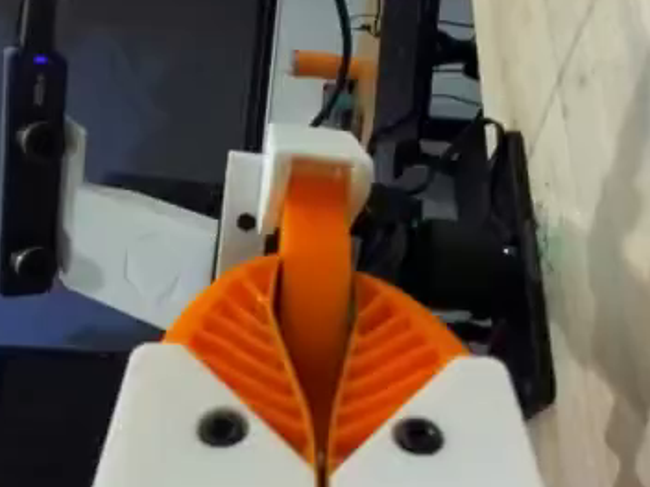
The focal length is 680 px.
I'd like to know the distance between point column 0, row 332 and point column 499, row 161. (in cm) 196.0 centimetres
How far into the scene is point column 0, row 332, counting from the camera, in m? 2.057 metres
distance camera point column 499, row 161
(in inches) 19.2 inches
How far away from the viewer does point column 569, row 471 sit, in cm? 37.5 centimetres
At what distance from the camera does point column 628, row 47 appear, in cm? 34.7 centimetres
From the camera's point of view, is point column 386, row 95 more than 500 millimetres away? yes
